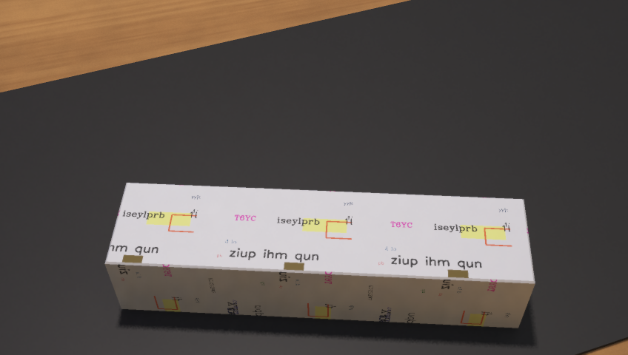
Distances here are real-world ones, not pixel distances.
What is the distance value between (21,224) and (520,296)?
0.251m

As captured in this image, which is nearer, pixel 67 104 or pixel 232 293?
pixel 232 293

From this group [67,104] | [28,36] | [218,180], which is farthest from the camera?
[28,36]

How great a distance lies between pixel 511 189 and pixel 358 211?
103 mm

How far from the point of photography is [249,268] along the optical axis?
13.83 inches

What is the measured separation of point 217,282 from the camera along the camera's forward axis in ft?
1.182

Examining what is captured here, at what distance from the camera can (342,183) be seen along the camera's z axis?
43.3 cm

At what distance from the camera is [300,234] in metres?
0.362

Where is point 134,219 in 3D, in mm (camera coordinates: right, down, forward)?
(-82, 19, 369)

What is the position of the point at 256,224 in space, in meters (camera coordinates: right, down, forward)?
(-0.026, 0.021, 0.366)

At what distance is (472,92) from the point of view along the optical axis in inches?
18.76

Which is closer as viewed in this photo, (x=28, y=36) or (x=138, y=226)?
(x=138, y=226)

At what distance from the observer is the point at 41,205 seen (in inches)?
16.73

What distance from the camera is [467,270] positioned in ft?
1.148

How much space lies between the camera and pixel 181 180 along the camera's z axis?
1.427ft

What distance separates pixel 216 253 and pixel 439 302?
0.102m

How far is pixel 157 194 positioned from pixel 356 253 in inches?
3.84
